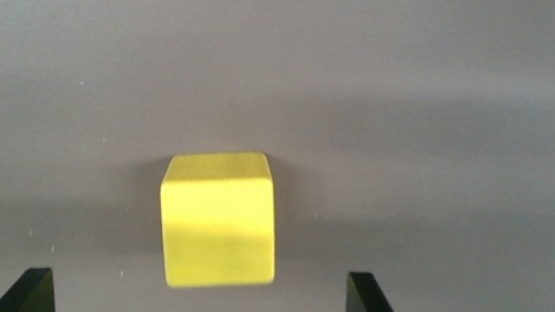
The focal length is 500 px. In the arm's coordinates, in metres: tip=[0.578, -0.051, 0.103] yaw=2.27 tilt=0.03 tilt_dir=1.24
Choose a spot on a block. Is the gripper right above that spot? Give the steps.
Block: pixel (218, 235)
Spot straight below the gripper: (209, 221)
Offset right in the picture ≈ 0.003 m
Offset up in the picture ≈ -0.005 m
Picture right, in the arm's axes = (cos(yaw), sin(yaw)) = (cos(2.27), sin(2.27)) = (-0.644, 0.765)
Picture up, in the arm's axes = (-sin(yaw), cos(yaw)) = (-0.765, -0.644)
Move = offset right × picture right + offset up × picture up = 0.003 × (-0.644, 0.765) + (-0.005) × (-0.765, -0.644) = (0.002, 0.006) m
New position = tip + move = (0.578, -0.051) + (0.002, 0.006) = (0.580, -0.045) m
Distance to move = √(0.002² + 0.006²) = 0.006 m
Lined up (within 0.02 m)? 0.006 < 0.02, so yes
